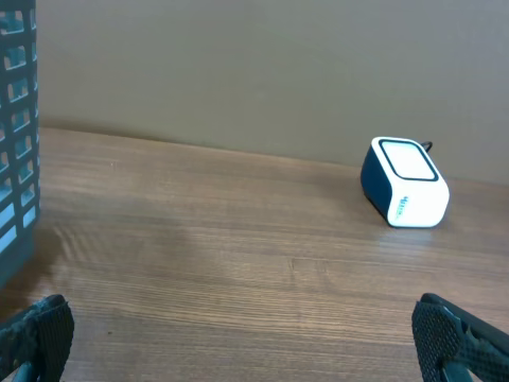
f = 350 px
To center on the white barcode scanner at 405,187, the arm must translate right.
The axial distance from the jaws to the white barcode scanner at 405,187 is 0.34 meters.
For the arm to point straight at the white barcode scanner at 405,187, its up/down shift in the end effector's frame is 0.12 meters down.
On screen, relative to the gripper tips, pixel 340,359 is lower.
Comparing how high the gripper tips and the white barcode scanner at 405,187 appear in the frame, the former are lower.
